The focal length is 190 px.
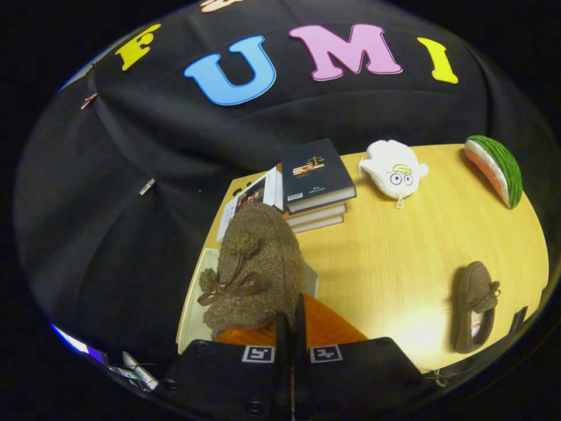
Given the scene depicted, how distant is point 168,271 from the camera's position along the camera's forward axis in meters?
0.82

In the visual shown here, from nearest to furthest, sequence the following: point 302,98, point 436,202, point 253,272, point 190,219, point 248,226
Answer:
point 253,272 → point 248,226 → point 436,202 → point 302,98 → point 190,219

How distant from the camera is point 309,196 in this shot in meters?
0.42

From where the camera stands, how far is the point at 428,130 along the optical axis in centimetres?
56.3

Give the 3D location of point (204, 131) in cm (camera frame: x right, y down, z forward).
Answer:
(-32.1, -38.1, 69.8)

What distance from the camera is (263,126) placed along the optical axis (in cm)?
68.2

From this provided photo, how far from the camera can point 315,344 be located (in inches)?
2.69

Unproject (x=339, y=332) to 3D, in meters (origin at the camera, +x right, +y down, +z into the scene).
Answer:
(0.029, 0.072, 0.076)

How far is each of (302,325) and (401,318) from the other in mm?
326

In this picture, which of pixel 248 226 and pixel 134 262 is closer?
pixel 248 226

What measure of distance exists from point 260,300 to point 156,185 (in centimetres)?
103.6

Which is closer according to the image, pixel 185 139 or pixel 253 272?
pixel 253 272

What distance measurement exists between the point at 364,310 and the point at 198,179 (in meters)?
0.92

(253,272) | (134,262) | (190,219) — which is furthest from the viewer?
(190,219)

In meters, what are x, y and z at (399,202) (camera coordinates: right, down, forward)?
(0.317, -0.028, 0.443)

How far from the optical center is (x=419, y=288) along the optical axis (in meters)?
0.28

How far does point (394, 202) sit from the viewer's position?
0.45 metres

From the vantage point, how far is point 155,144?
725 millimetres

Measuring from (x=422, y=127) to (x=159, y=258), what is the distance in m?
1.40

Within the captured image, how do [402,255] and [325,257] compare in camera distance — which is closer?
[402,255]

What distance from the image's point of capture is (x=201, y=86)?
53.4cm

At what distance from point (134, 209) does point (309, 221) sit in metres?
0.85

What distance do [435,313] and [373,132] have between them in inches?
28.74
